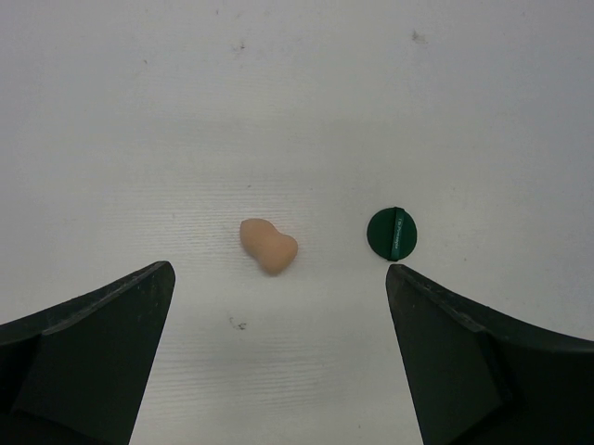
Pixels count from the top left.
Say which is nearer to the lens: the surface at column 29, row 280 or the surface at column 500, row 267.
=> The surface at column 29, row 280
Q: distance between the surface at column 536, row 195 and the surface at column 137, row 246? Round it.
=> 41 cm
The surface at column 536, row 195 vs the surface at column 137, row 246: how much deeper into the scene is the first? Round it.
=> 7 cm
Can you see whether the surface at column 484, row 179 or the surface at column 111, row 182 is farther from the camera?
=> The surface at column 484, row 179
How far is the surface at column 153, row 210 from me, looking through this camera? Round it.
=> 33 cm
